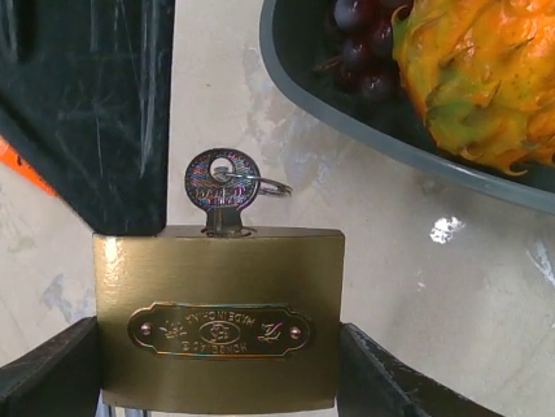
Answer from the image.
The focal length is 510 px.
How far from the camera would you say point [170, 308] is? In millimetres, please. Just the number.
128
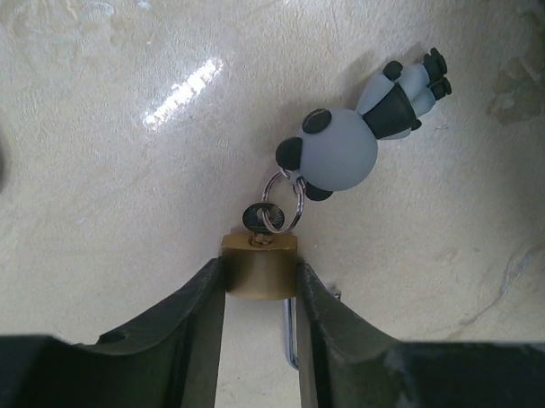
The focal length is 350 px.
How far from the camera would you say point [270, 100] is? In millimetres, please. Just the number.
122
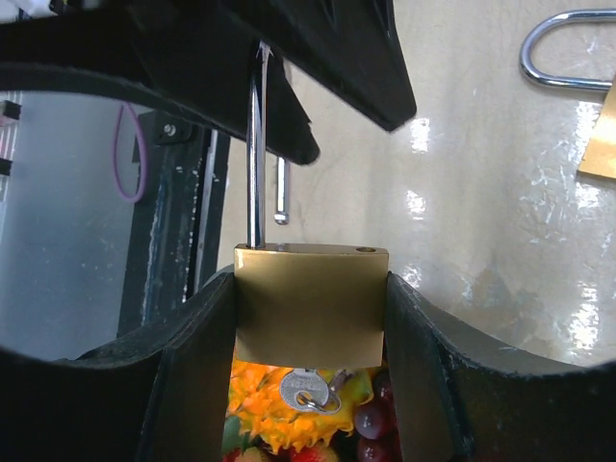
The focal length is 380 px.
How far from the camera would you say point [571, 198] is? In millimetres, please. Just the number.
244
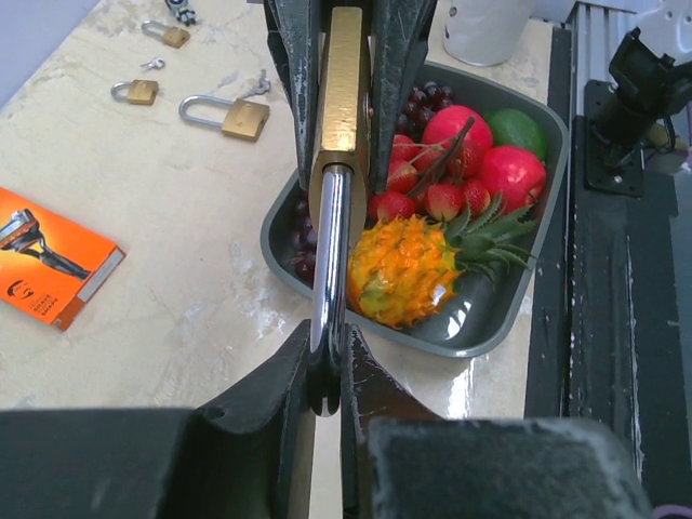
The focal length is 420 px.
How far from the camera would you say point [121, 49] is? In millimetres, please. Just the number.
604
